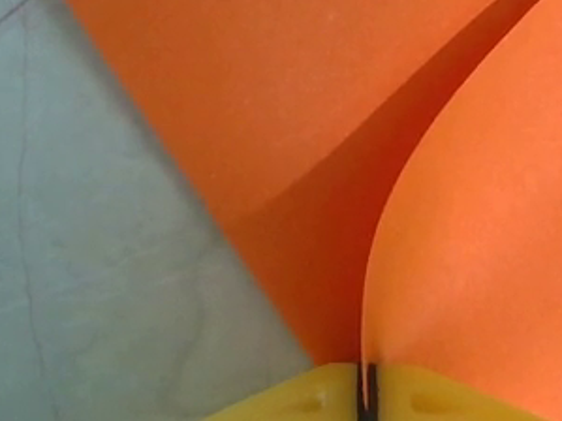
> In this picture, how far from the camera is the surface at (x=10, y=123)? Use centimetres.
7.6cm
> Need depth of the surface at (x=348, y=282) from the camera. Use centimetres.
9.1cm
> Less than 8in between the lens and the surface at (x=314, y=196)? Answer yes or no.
Yes
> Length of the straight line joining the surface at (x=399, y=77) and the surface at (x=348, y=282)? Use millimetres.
26mm
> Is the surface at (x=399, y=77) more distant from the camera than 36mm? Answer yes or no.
Yes
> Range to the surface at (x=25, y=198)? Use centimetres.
7.8cm
